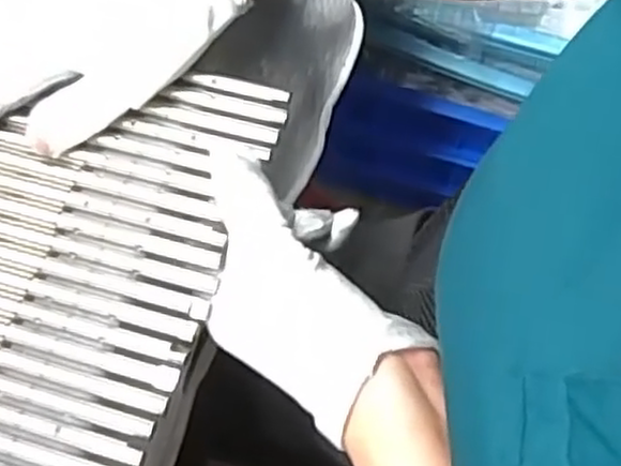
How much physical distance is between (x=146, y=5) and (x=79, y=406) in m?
0.17

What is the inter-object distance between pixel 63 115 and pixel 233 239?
0.09 metres

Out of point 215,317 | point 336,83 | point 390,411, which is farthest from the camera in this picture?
point 336,83

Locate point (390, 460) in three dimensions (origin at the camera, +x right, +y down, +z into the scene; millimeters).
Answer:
(29, 82, 289)

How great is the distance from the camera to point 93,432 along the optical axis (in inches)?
12.08

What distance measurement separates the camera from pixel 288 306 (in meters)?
0.31

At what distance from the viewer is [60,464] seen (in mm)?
304

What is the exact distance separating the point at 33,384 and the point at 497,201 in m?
0.19

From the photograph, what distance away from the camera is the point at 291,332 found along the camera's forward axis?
306mm

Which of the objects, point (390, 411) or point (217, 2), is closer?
point (390, 411)

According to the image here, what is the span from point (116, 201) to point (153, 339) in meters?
0.06

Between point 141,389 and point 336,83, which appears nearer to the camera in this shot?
point 141,389

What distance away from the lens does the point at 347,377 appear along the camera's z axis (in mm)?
294

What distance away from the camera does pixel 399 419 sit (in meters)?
0.29

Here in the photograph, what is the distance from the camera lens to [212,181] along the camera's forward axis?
33.5 centimetres

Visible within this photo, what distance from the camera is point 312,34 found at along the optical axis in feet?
1.46

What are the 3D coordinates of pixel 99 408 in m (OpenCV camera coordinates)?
(-0.082, 0.068, 0.309)

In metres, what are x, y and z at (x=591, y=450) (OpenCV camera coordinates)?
(0.075, 0.058, 0.214)

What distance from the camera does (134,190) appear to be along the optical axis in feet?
1.11

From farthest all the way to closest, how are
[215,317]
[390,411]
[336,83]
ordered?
[336,83] → [215,317] → [390,411]

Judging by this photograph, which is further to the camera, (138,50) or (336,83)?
(336,83)

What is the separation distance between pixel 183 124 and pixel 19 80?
7.2 centimetres

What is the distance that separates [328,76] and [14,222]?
0.688 feet
